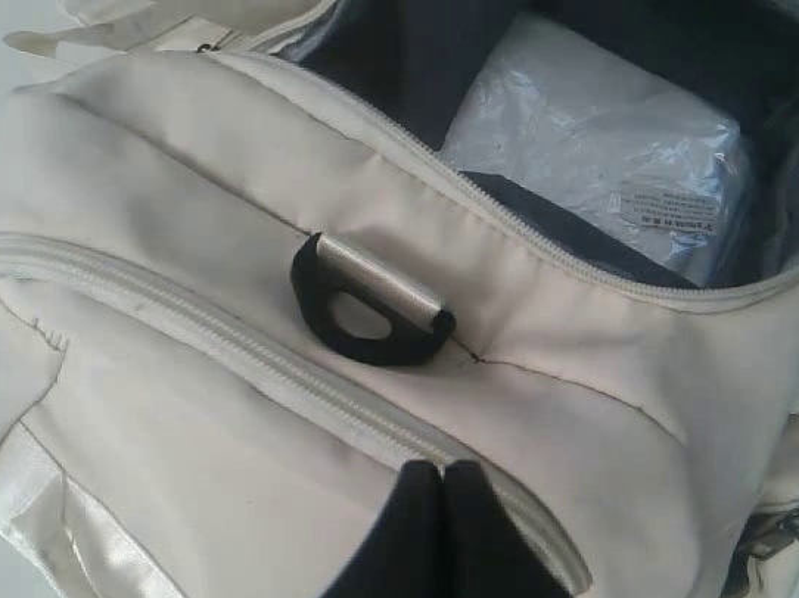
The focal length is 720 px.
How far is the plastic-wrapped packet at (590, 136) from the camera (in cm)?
41.5
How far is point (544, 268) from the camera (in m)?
0.210
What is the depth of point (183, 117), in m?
0.205
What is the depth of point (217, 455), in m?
0.267
